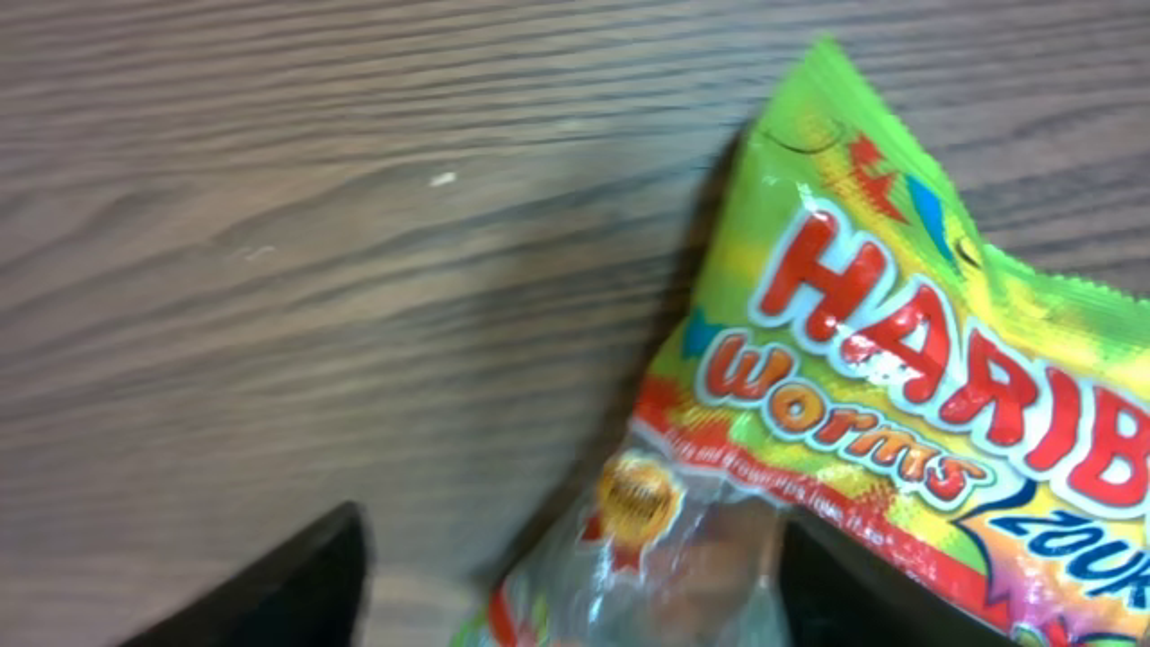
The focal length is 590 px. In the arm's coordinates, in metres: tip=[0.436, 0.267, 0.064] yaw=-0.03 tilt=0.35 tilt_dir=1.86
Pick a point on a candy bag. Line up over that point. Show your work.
Candy bag: at (895, 383)
Going straight down, the gripper lands at: (599, 417)
Offset right in the picture ~ 0.067 m
Offset up in the picture ~ 0.018 m
Picture right, in the arm's axes = (cos(yaw), sin(yaw)) = (cos(-0.03), sin(-0.03)) = (1.000, -0.030)
Picture up, in the arm's axes = (-sin(yaw), cos(yaw)) = (0.030, 1.000)
Move = offset right * picture right + offset up * picture up = 0.067 * (1.000, -0.030) + 0.018 * (0.030, 1.000) = (0.068, 0.016) m
New position = tip + move = (0.436, 0.267) + (0.068, 0.016) = (0.504, 0.283) m
Length of the move = sqrt(0.068**2 + 0.016**2) = 0.070 m
Lined up before moving (within 0.02 m)? 0.070 >= 0.02, so no
